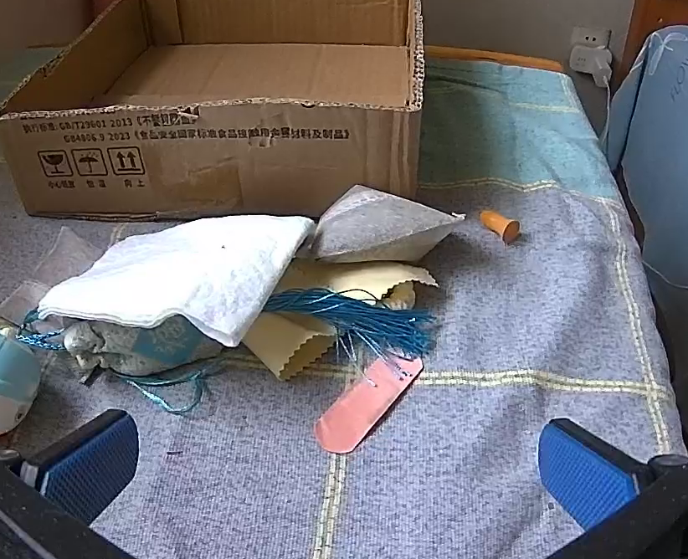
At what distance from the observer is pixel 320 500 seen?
245 millimetres

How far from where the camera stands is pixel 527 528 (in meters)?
0.230

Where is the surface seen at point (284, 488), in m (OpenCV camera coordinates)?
(-0.025, 0.087, 0.249)

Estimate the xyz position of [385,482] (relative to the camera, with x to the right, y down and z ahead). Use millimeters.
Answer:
(17, 85, 251)

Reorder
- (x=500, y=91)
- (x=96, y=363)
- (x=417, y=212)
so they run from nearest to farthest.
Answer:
(x=96, y=363)
(x=417, y=212)
(x=500, y=91)

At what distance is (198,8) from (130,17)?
63 millimetres

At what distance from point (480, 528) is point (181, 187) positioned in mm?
246

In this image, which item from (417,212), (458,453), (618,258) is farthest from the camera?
(618,258)

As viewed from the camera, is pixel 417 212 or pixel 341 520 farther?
pixel 417 212

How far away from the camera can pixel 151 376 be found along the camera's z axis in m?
0.289

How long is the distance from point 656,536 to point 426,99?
1.452 feet

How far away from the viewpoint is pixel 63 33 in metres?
0.739

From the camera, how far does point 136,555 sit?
22.4 cm

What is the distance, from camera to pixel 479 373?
0.289m

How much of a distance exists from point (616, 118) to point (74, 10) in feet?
3.160

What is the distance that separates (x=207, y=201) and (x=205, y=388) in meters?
0.124

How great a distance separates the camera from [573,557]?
0.064 meters

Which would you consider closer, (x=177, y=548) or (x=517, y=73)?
(x=177, y=548)

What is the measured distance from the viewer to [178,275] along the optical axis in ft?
0.877

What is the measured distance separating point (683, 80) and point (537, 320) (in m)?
0.770

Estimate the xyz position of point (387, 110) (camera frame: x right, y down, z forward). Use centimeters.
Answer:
(2.2, -8.6, 31.0)

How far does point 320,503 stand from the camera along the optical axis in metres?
0.245

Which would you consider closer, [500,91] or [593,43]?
[500,91]
